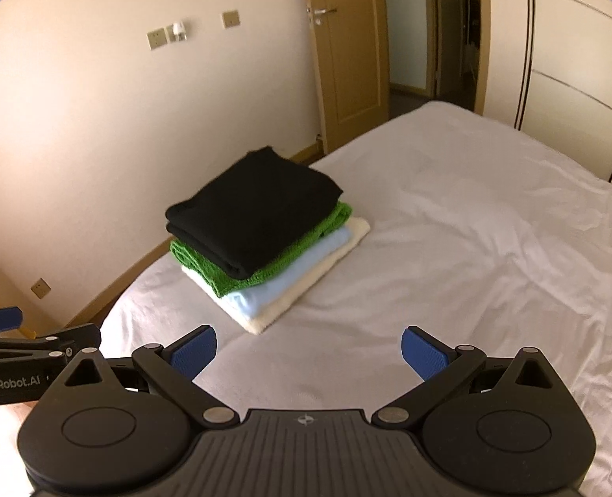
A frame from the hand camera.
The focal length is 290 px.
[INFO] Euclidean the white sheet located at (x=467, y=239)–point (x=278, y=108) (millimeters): 1403
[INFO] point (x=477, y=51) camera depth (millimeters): 2791
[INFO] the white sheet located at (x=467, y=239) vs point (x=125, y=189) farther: point (x=125, y=189)
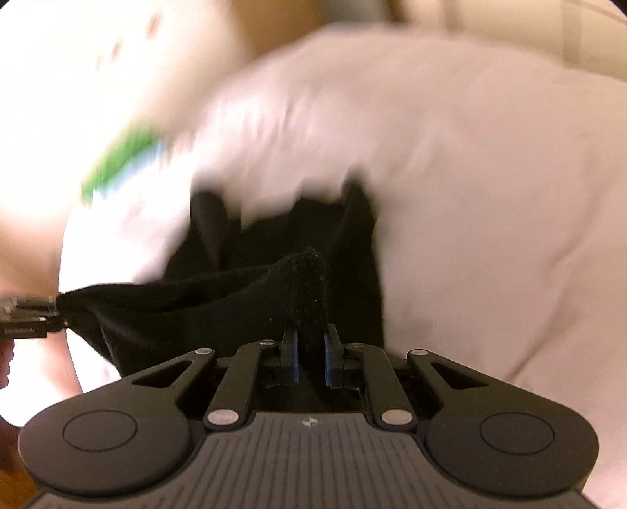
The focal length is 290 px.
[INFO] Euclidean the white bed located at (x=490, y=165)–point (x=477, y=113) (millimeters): 140
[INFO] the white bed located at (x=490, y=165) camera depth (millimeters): 321
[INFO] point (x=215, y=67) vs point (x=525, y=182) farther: point (x=215, y=67)
